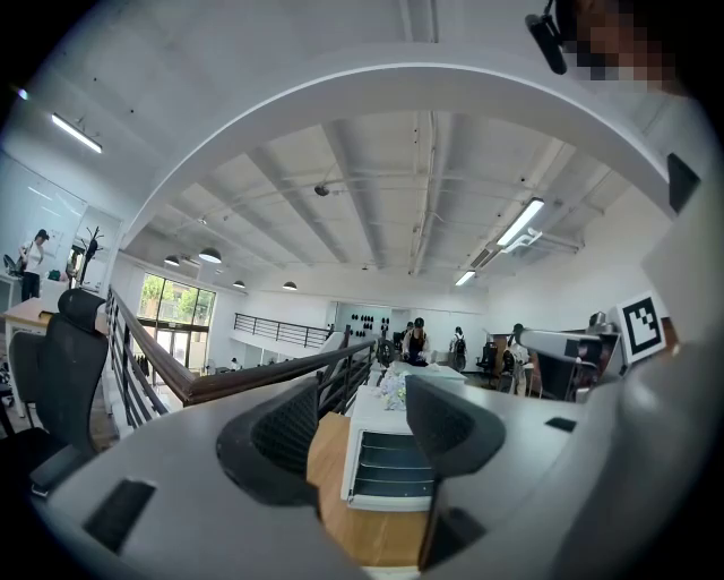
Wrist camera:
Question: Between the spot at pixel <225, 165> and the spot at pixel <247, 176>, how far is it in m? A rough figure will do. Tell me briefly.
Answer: Roughly 0.5 m in a straight line.

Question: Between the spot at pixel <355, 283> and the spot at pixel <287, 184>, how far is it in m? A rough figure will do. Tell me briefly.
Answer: Roughly 4.0 m in a straight line.

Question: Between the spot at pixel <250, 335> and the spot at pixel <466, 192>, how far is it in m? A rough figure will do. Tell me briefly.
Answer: Roughly 8.4 m in a straight line.

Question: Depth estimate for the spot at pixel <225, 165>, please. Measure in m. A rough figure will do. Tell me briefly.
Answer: 2.4 m from the camera.

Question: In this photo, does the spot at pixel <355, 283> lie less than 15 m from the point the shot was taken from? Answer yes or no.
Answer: Yes.

